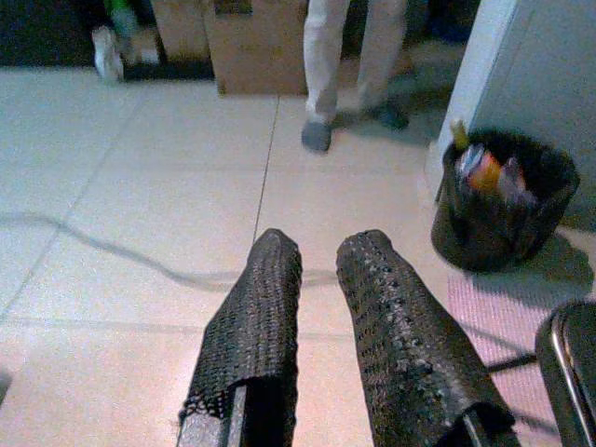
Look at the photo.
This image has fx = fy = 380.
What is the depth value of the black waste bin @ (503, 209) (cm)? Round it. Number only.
77
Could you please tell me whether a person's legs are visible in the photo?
Yes, they are.
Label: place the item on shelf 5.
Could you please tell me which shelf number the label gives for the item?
The label says the item should go on shelf 5.
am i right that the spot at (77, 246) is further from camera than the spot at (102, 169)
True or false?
false
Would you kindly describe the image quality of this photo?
The photo is grainy and somewhat blurry, especially in the background.
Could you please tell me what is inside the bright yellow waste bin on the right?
The waste bin on the right is actually black, and it holds some colourful rubbish.
